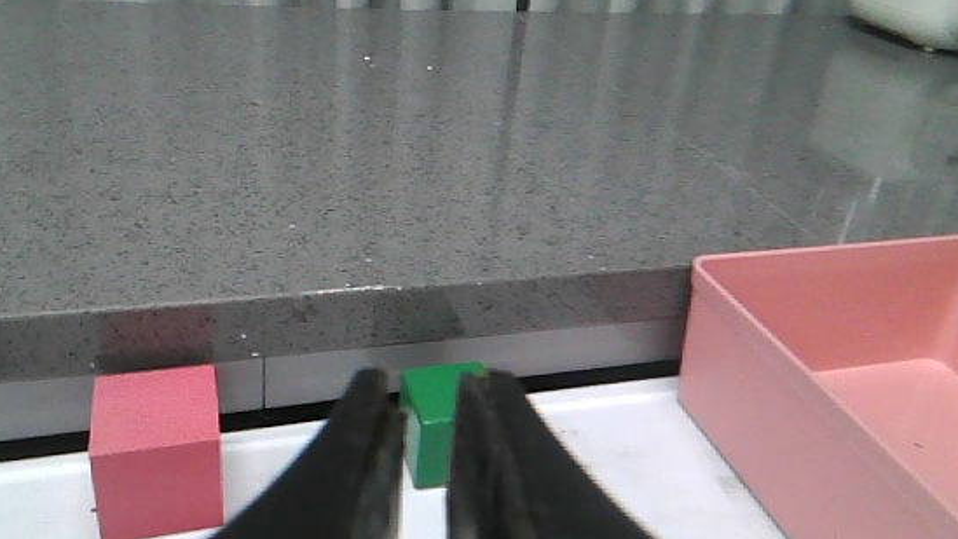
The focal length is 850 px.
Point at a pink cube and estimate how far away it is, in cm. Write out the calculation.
Pixel: (156, 426)
Edge pixels: (148, 372), (163, 534)
Span in pixels = √((163 − 148)² + (534 − 372)²) = 163 px
Real span ≈ 8.1 cm
Depth = focal length × real span ÷ span in pixels = 850 × 8.1 ÷ 163 = 42.2 cm
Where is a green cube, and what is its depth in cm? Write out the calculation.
Pixel: (428, 396)
Edge pixels: (442, 365), (442, 484)
Span in pixels = 484 − 365 = 119 px
Real span ≈ 6.5 cm
Depth = focal length × real span ÷ span in pixels = 850 × 6.5 ÷ 119 = 46.4 cm
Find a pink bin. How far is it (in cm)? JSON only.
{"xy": [843, 361], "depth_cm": 59.4}
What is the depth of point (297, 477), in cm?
8.6
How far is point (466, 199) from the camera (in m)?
0.591
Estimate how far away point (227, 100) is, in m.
0.723
